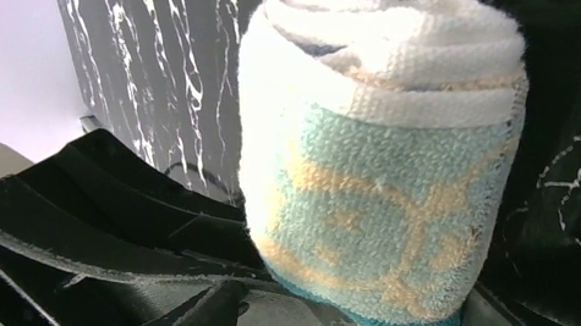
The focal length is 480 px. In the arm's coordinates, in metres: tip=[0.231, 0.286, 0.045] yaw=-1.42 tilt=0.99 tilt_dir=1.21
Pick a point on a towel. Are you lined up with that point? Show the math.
Towel: pixel (384, 88)
Going straight down, the gripper lands at: (346, 287)
Offset right in the image ≈ 0.030 m
Offset up in the image ≈ 0.066 m
Image right, in the arm's axes = (cos(yaw), sin(yaw)) = (cos(-1.42), sin(-1.42)) = (0.150, -0.989)
Image up, in the arm's axes = (-sin(yaw), cos(yaw)) = (0.989, 0.150)
Move = offset right · image right + offset up · image up = 0.030 · (0.150, -0.989) + 0.066 · (0.989, 0.150) = (0.070, -0.020) m
New position = tip + move = (0.231, 0.286) + (0.070, -0.020) = (0.301, 0.266) m
Length of the move = √(0.070² + (-0.020)²) = 0.073 m
Lined up (within 0.02 m)? 0.073 ≥ 0.02, so no
